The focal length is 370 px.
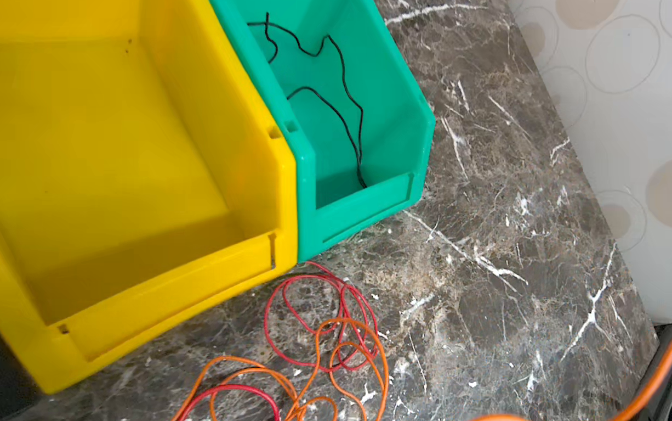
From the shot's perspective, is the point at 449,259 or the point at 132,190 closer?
the point at 132,190

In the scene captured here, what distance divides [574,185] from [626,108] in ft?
0.532

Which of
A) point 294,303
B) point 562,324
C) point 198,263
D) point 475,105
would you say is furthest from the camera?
point 475,105

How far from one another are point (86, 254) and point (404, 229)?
0.705 feet

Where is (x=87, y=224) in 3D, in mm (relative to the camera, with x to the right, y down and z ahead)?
(-125, 8, 215)

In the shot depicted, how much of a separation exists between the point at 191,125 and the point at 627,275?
60.2 centimetres

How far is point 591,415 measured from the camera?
1.134 ft

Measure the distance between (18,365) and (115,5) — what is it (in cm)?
18.4

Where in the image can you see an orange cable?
(633, 409)

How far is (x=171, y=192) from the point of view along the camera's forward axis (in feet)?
0.788

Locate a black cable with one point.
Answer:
(345,80)

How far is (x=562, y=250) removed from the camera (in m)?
0.425

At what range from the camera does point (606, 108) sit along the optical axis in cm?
55.3

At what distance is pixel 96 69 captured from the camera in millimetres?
249

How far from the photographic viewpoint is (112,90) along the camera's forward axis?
0.248 m

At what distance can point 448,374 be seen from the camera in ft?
0.930

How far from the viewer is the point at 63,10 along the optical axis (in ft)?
0.760

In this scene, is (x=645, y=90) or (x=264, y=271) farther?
(x=645, y=90)

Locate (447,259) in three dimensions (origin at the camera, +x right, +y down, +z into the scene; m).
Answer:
(0.105, 0.043, 0.329)
